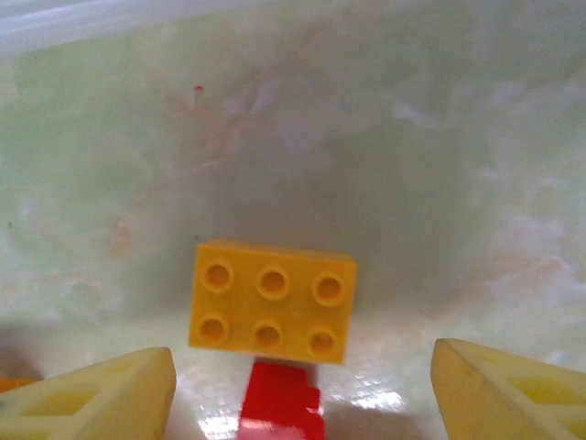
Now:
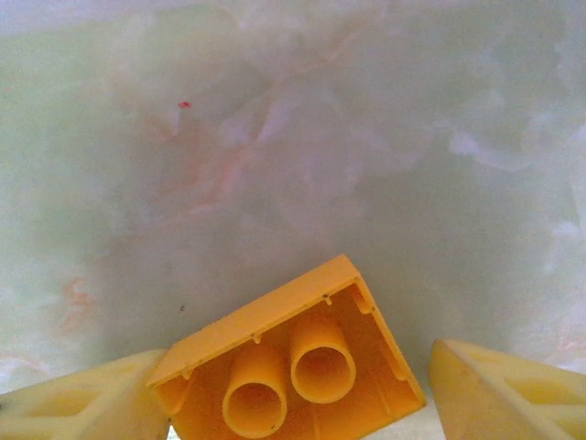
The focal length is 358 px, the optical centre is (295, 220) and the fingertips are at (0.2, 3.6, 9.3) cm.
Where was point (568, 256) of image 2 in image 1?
[489, 194]
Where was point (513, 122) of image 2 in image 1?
[439, 93]
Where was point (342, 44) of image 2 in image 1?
[311, 42]
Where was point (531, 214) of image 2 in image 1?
[458, 162]
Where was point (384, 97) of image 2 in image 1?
[342, 78]
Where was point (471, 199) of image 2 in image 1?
[411, 152]
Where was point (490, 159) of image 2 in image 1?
[423, 122]
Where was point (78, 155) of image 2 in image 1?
[122, 127]
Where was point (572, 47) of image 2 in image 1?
[482, 37]
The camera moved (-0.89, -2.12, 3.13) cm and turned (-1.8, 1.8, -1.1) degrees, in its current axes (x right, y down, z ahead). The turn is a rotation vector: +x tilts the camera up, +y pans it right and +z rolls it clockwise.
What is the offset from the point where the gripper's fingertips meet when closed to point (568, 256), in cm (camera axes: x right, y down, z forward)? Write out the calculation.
Same point in image 1: (489, 194)
Lens distortion: small
Without the rotation = (489, 194) rotated by (1.8, -1.8, 1.1) degrees = (476, 187)
Disparity in x = 476 − 568 = -92 px
Pixels from centre = 476 − 295 = 181 px
Depth = (focal length × move right − pixels from centre × move ahead) / disparity = (358 × (-0.89) − 181 × 3.13) / (-92) = (-318.62 − 566.53) / (-92) = -885.15 / (-92) = 9.6 cm
Right of the camera = (x − centre x) × depth / focal length = (568 − 295) × 9.6 / 358 = 7.3 cm
Down from the camera = (y − centre y) × depth / focal length = (256 − 220) × 9.6 / 358 = 1.0 cm
From the fingertips = (right, down, depth) − fingertips = (7.3, 1.0, 9.6) − (0.2, 3.6, 9.3) = (7.1, -2.6, 0.3) cm
Between the fingers? no
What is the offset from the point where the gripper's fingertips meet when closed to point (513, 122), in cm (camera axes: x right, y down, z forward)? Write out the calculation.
Same point in image 1: (439, 93)
Lens distortion: small
Without the rotation = (439, 93) rotated by (1.8, -1.8, 1.1) degrees = (430, 85)
Disparity in x = 430 − 513 = -83 px
Pixels from centre = 430 − 295 = 135 px
Depth = (focal length × move right − pixels from centre × move ahead) / disparity = (358 × (-0.89) − 135 × 3.13) / (-83) = (-318.62 − 422.55) / (-83) = -741.17 / (-83) = 8.9 cm
Right of the camera = (x − centre x) × depth / focal length = (513 − 295) × 8.9 / 358 = 5.4 cm
Down from the camera = (y − centre y) × depth / focal length = (122 − 220) × 8.9 / 358 = -2.4 cm
From the fingertips = (right, down, depth) − fingertips = (5.4, -2.4, 8.9) − (0.2, 3.6, 9.3) = (5.2, -6.0, -0.4) cm
Between the fingers? no
